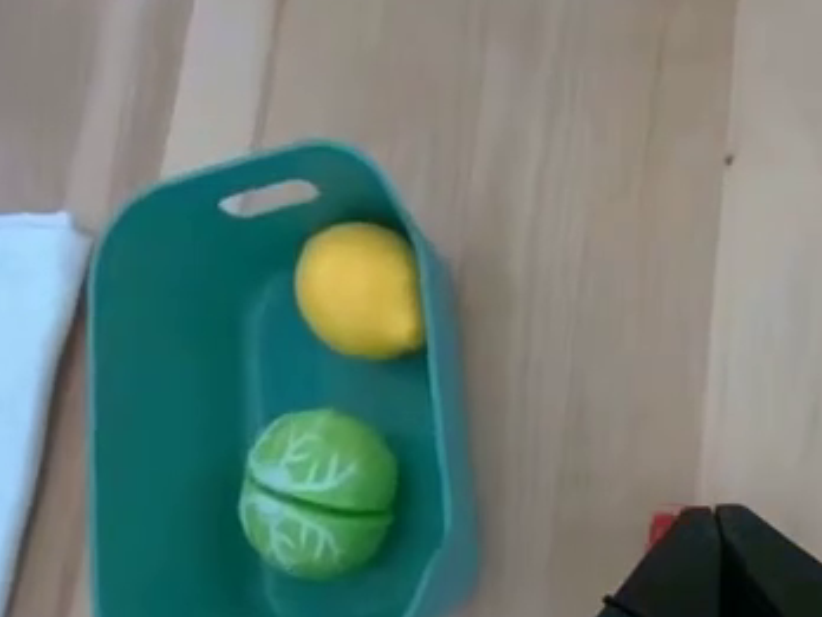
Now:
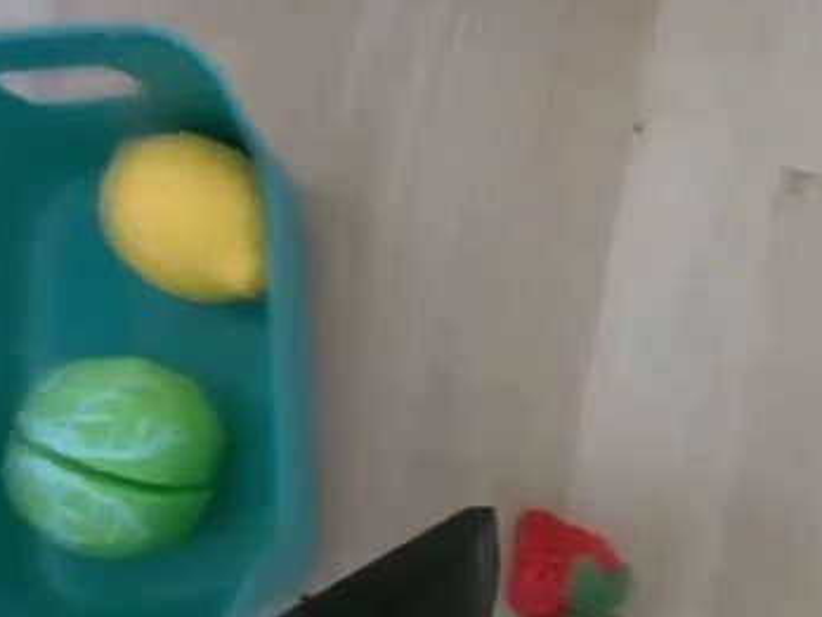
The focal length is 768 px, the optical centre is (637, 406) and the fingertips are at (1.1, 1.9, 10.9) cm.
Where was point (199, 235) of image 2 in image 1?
[369, 302]
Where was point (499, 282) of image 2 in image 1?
[618, 315]
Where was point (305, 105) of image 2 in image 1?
[445, 187]
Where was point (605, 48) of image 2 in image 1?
[692, 95]
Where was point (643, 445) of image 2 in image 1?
[762, 442]
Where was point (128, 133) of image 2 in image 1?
[312, 229]
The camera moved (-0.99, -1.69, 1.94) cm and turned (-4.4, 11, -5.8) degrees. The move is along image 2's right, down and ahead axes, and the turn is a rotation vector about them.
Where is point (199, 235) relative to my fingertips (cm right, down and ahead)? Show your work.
Same point in image 1: (369, 302)
Lens distortion: small
Corrected for the turn = (369, 302) rotated by (4.4, -11, 5.8) degrees = (201, 191)
Shift in y = 191 - 235 = -44 px
Pixels from centre = 191 - 406 = -215 px
Depth = (focal length * move down - pixels from centre * move ahead) / shift = (768 * (-1.69) - (-215) * 1.94) / (-44) = (-1297.92 - (-417.1)) / (-44) = -880.82 / (-44) = 20.0 cm
Right of the camera = (x - centre x) * depth / focal length = (199 - 637) * 20.0 / 768 = -11.4 cm
Down from the camera = (y - centre y) * depth / focal length = (235 - 406) * 20.0 / 768 = -4.5 cm
Offset = (right, down, depth) - fingertips = (-11.4, -4.5, 20.0) - (1.1, 1.9, 10.9) = (-12.5, -6.4, 9.1) cm
Between the fingers? no
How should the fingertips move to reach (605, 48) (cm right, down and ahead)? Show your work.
Same point in image 1: (692, 95)
Lens distortion: small
Corrected for the turn = (692, 95) rotated by (4.4, -11, 5.8) degrees = (579, 24)
Shift in x = 579 - 605 = -26 px
Pixels from centre = 579 - 637 = -58 px
Depth = (focal length * move right - pixels from centre * move ahead) / shift = (768 * (-0.99) - (-58) * 1.94) / (-26) = (-760.32 - (-112.52)) / (-26) = -647.8 / (-26) = 24.9 cm
Right of the camera = (x - centre x) * depth / focal length = (605 - 637) * 24.9 / 768 = -1.0 cm
Down from the camera = (y - centre y) * depth / focal length = (48 - 406) * 24.9 / 768 = -11.6 cm
Offset = (right, down, depth) - fingertips = (-1.0, -11.6, 24.9) - (1.1, 1.9, 10.9) = (-2.1, -13.5, 14.0) cm
Between the fingers? no
